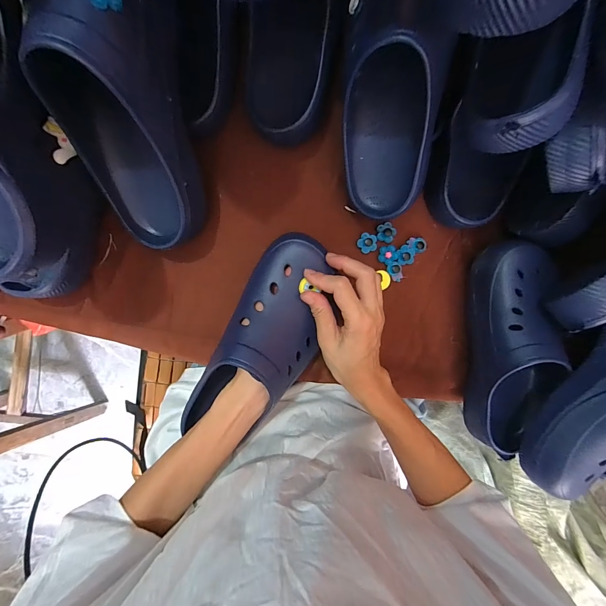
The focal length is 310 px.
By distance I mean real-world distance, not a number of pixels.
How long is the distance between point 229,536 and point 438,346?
0.32 m

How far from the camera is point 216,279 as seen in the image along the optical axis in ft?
1.23

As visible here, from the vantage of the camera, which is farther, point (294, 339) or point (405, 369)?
point (405, 369)

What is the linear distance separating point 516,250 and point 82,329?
523 mm

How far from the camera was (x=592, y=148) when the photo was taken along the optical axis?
262 millimetres

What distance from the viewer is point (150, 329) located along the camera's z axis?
0.38 metres

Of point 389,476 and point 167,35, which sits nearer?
point 167,35

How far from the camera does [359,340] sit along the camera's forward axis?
0.964 feet

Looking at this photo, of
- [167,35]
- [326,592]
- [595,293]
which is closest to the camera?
[326,592]

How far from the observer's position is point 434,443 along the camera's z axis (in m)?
0.35

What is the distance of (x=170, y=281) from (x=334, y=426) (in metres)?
0.29

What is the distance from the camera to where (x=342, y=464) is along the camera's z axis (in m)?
0.40

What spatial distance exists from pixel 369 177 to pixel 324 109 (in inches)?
3.66

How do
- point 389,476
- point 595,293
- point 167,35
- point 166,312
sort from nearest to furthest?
point 167,35
point 595,293
point 166,312
point 389,476

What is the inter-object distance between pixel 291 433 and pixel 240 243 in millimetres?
252

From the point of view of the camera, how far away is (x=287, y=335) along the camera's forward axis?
32.0 cm

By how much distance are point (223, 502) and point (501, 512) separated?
11.18 inches

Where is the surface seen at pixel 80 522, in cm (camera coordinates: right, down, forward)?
(-20.8, 20.6, 28.9)

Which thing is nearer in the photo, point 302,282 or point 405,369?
point 302,282

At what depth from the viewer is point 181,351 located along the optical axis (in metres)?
0.39

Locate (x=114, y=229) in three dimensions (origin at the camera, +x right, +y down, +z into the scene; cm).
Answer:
(-21.9, -8.5, 35.8)

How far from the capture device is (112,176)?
0.31 meters

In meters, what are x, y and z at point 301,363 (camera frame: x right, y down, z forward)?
(-0.002, 0.067, 0.342)
